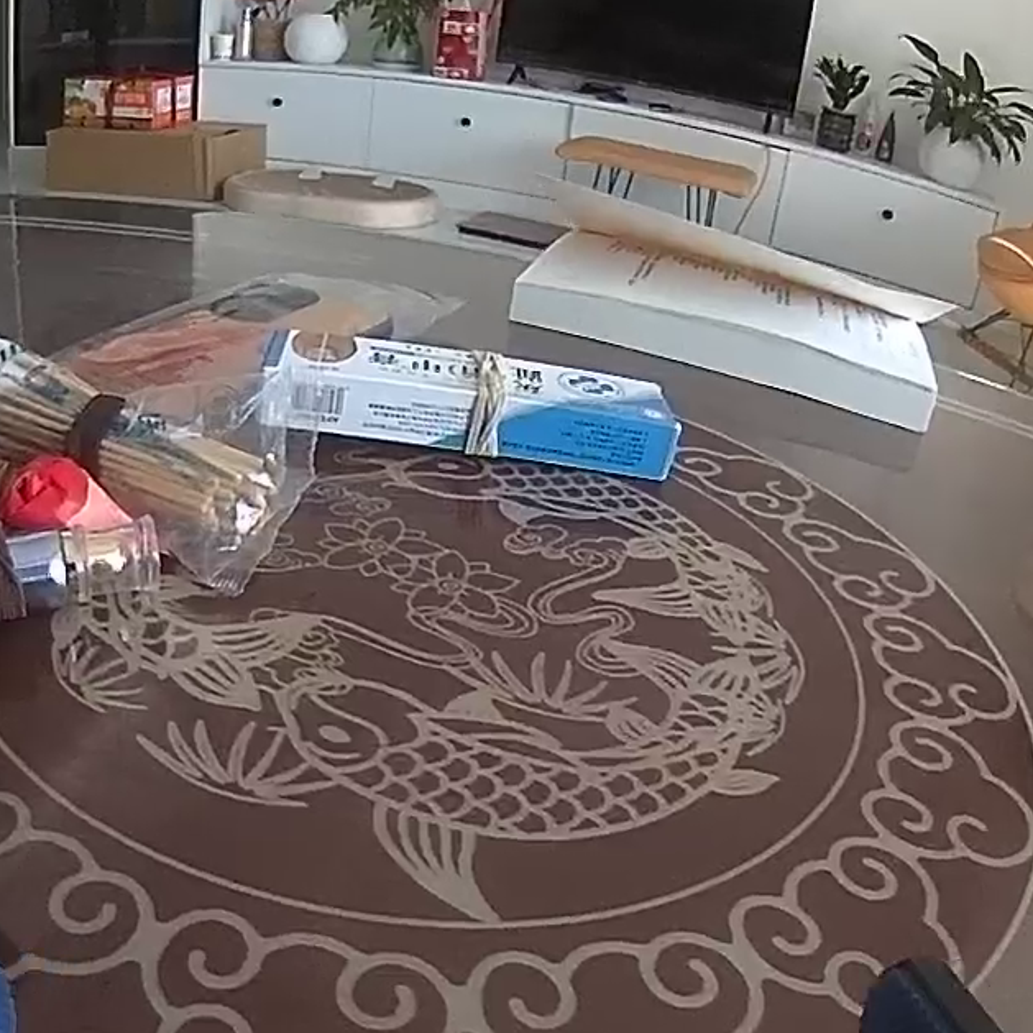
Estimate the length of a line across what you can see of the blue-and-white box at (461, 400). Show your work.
Real size ≈ 13.9 cm
Opposite edges: (263, 371), (679, 432)
Size in the image = √((679 - 263)² + (432 - 371)²) = 420 px
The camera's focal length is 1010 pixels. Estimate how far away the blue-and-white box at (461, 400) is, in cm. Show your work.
Distance from the camera = focal length · real size / size in the image = 1010 · 13.9 / 420 = 33.4 cm
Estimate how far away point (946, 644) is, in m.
0.277
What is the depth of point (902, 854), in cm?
20.7
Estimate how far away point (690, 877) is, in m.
0.199
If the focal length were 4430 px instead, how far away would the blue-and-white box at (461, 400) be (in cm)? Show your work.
Distance from the camera = focal length · real size / size in the image = 4430 · 13.9 / 420 = 146.6 cm
